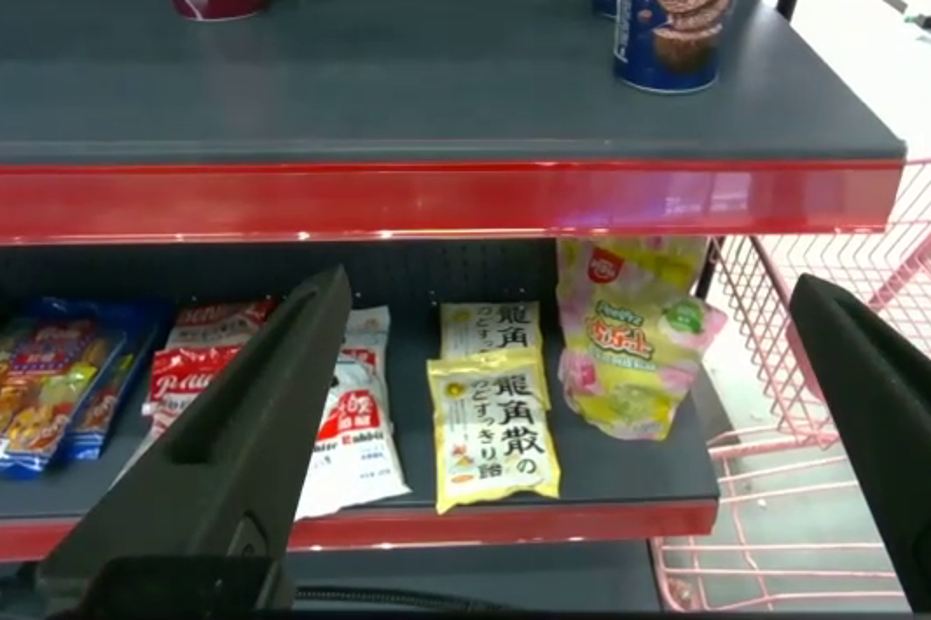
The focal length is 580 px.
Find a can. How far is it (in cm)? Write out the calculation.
Location: (669, 20)
Edge pixels: (615, 42), (717, 42)
Size in the image = 717 − 615 = 102 px
Actual size ≈ 5.8 cm
Depth = focal length × actual size / size in the image = 580 × 5.8 / 102 = 33.0 cm
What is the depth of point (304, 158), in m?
0.28
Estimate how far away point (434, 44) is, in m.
0.39
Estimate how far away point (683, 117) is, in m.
0.31
